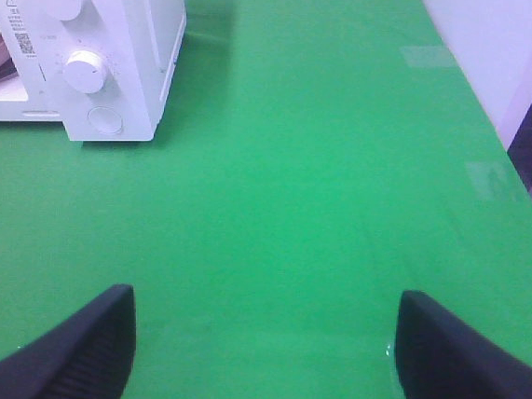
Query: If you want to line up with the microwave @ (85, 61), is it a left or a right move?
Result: Left.
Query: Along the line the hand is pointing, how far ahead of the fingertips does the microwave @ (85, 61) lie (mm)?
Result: Approximately 345 mm.
